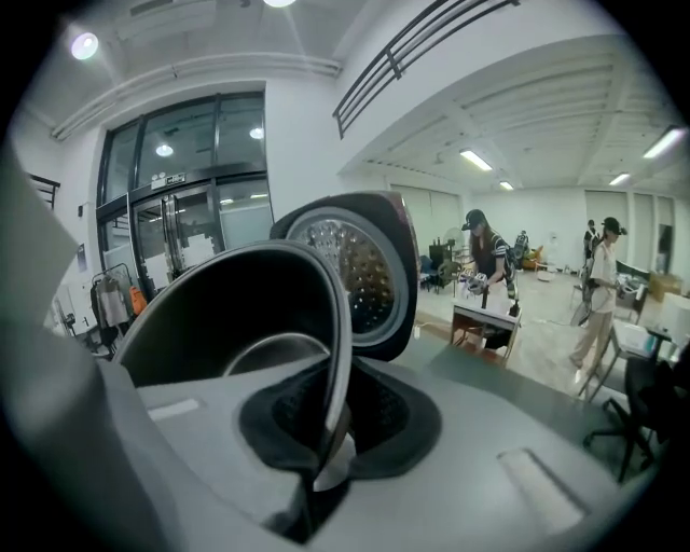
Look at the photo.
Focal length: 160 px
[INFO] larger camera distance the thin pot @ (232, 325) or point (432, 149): Point (432, 149)
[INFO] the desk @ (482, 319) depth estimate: 1.12 meters
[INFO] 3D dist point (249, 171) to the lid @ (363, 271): 3.14 meters
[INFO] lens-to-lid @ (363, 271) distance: 0.21 meters
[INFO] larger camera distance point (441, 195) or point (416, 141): Point (441, 195)
